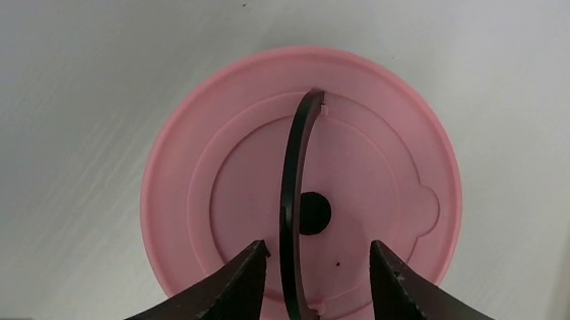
What is the depth gap between the gripper fingertips and the pink lid, along the approach direction only? Tell me briefly.
Estimated 32 mm.

how far left or right do the fingers have to go to be in line with the pink lid
Tell me briefly.
Estimate: 26 mm to the right.

